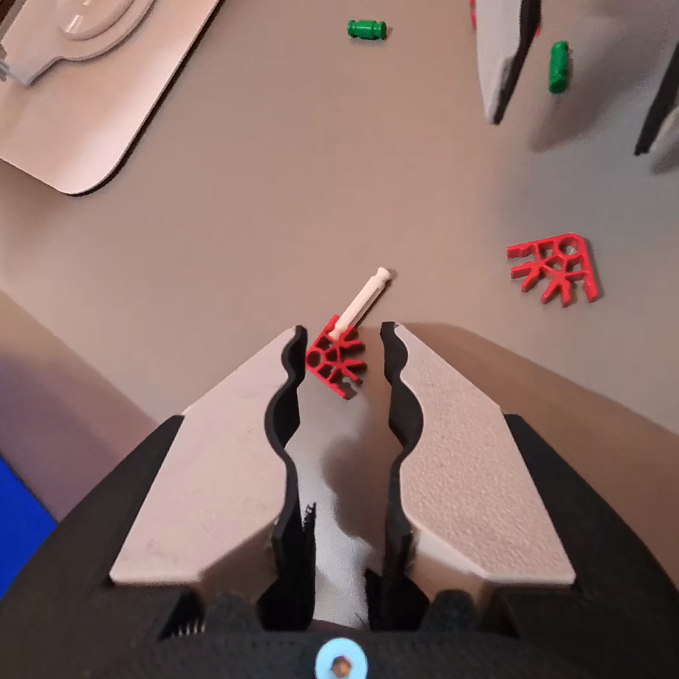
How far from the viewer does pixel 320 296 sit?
6.89 inches

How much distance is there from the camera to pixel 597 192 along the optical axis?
5.92 inches

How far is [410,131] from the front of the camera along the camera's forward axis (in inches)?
7.22

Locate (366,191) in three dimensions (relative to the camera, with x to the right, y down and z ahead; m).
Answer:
(0.011, -0.060, 0.182)

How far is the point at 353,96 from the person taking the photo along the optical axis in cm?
19.9

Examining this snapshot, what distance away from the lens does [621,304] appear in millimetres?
137

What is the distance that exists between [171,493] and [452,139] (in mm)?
165

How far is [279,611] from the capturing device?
13.8cm

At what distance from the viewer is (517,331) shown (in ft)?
0.476

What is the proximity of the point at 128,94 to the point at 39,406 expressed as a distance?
0.573ft

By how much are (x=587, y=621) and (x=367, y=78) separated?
0.212 meters

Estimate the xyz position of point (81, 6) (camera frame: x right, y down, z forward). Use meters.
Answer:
(-0.154, -0.197, 0.275)

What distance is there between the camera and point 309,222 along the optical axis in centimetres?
18.7

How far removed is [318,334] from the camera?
6.72 inches

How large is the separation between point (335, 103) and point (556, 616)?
20.7 cm

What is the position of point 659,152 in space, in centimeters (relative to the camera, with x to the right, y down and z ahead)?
(10.8, -6.2, 14.7)
